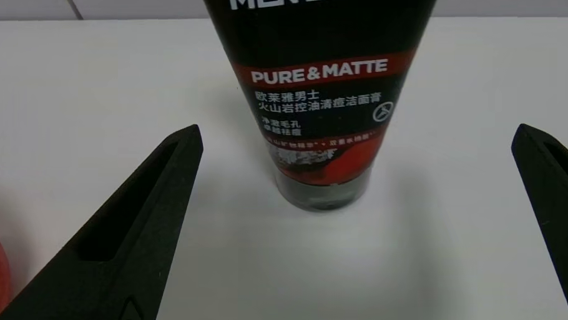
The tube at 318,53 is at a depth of twelve centimetres.
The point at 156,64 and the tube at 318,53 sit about eighteen centimetres from each other.
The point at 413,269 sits eighteen centimetres from the camera.
